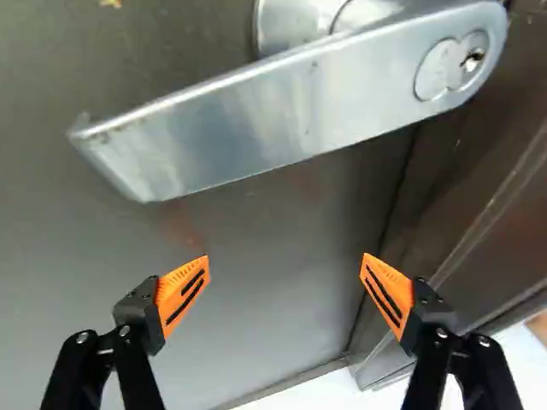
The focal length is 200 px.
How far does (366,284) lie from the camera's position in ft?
0.58

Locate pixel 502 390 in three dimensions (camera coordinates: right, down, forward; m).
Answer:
(0.089, 0.071, 0.077)

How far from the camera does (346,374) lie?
0.82 metres

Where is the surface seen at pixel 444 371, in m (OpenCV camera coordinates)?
(0.071, 0.069, 0.086)

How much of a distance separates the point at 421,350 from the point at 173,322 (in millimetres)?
144

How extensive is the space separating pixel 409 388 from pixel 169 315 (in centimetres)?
13.3

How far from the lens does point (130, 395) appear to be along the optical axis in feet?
0.25

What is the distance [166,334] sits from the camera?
126mm

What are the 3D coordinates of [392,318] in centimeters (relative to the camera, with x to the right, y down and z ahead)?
(7.3, 6.8, 13.3)

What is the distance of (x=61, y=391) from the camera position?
7.7cm

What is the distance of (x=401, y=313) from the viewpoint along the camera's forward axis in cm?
12.3

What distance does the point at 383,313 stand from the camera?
14.6 centimetres

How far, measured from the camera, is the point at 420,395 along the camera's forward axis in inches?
3.09

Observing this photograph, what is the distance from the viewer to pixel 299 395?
79.3cm

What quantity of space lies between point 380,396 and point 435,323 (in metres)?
0.94
